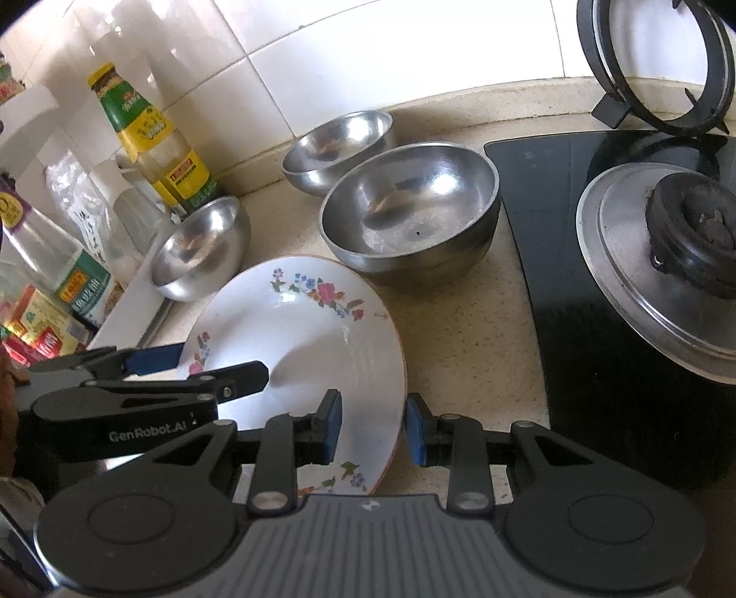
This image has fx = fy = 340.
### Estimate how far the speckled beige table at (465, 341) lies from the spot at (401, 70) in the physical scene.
That's roughly 29.5 centimetres.

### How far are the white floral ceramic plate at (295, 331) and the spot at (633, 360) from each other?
Approximately 19.1 centimetres.

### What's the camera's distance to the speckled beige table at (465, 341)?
Roughly 19.3 centimetres from the viewpoint.

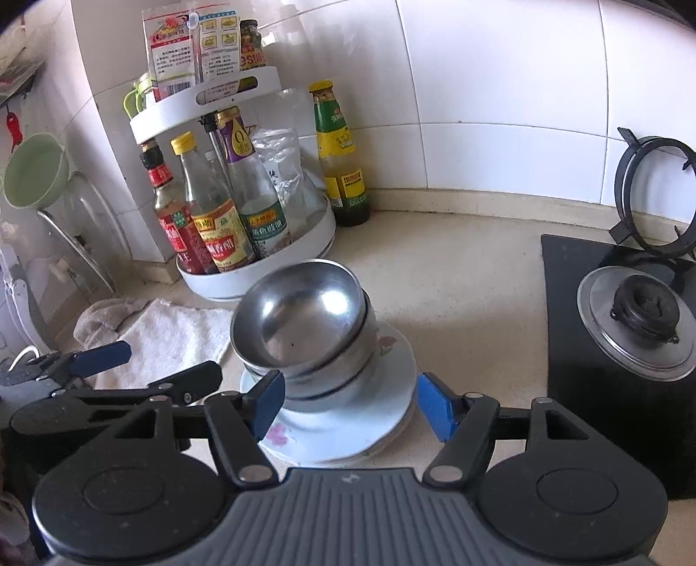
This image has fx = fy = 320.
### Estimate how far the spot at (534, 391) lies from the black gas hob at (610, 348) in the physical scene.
That's roughly 11.1 centimetres.

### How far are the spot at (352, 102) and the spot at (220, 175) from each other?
Approximately 27.7 centimetres.

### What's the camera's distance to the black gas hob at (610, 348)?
Roughly 26.9 centimetres from the viewpoint.

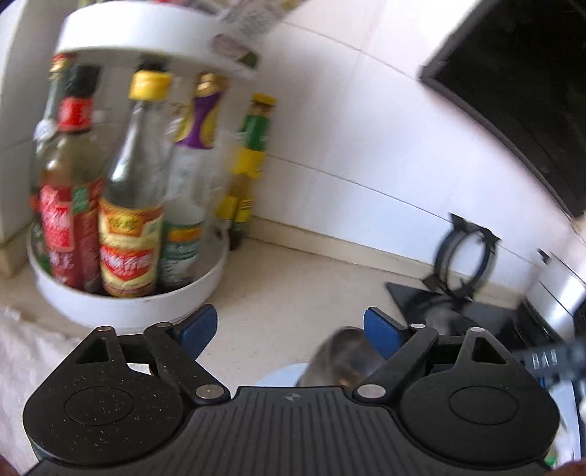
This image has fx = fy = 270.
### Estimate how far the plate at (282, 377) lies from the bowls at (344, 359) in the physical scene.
That's roughly 11.8 centimetres.

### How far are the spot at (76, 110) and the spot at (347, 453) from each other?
Approximately 25.4 centimetres.

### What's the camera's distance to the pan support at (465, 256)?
Roughly 65.4 centimetres from the viewpoint.

